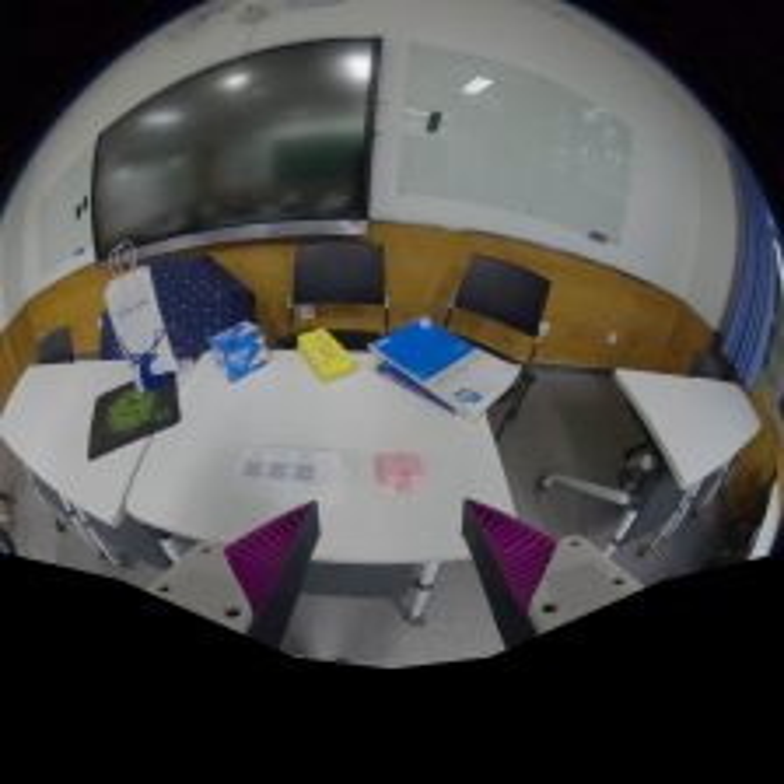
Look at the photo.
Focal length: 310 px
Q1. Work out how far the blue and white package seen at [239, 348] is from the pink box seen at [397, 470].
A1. It's about 430 millimetres.

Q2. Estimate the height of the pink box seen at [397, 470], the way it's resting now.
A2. Its top is 28 millimetres up.

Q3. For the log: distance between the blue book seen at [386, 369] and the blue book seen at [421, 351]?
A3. Close to 105 millimetres.

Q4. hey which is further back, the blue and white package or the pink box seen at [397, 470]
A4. The blue and white package is the farther one.

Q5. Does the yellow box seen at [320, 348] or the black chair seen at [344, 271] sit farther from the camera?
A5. The black chair.

